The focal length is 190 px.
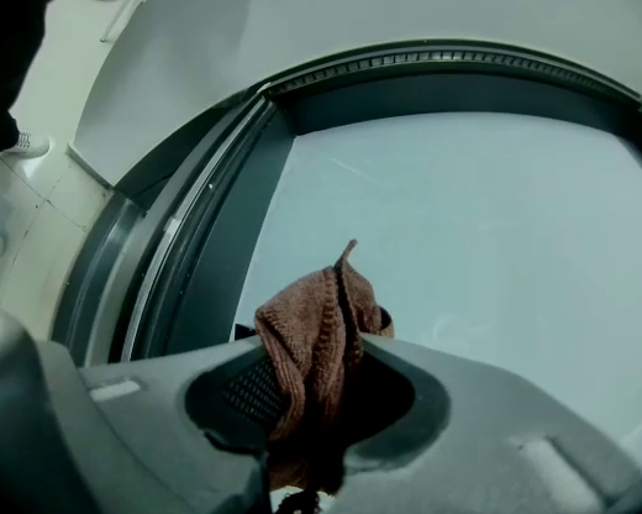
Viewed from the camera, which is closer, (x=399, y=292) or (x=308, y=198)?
(x=399, y=292)

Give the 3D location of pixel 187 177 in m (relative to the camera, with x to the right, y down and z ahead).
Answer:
(-0.110, -0.063, 0.125)

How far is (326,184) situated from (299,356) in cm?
16.7

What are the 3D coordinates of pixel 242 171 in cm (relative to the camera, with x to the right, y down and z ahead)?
(-8.1, -8.7, 17.0)

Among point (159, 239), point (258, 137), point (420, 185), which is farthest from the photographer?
point (258, 137)

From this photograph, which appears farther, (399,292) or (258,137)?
(258,137)

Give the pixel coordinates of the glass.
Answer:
[491, 230]

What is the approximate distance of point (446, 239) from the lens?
127mm

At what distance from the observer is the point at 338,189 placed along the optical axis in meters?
0.182

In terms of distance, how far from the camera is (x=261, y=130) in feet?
0.622

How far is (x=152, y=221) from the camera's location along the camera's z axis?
11.3 cm

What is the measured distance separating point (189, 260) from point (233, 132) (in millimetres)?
136

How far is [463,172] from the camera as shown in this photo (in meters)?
0.147

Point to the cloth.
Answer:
[312, 336]

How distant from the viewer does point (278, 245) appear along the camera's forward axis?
6.75 inches

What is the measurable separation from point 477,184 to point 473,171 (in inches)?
0.81

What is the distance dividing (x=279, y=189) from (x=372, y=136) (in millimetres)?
141

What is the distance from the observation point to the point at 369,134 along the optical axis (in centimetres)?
21.4

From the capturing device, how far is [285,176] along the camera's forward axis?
0.222 m
